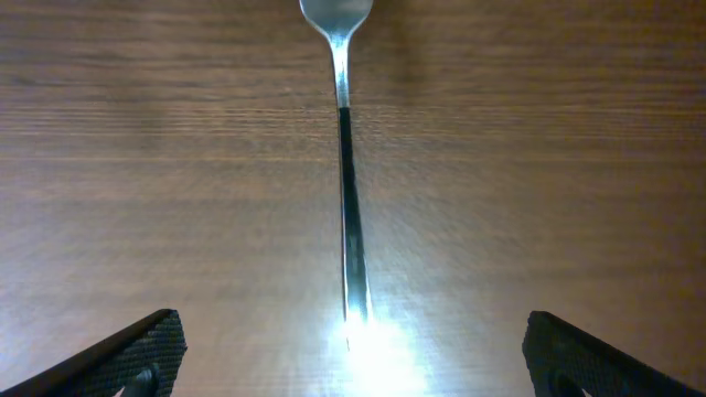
what depth is point (x=655, y=20) at
(in cm) Format: JSON
=> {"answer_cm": 14.5}
Give me the range from the camera to point (x=49, y=84). (in cm) Format: JSON
=> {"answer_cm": 12.6}
From point (x=441, y=222), how far is point (x=566, y=365)? (in cm) Format: JSON
=> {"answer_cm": 8.7}
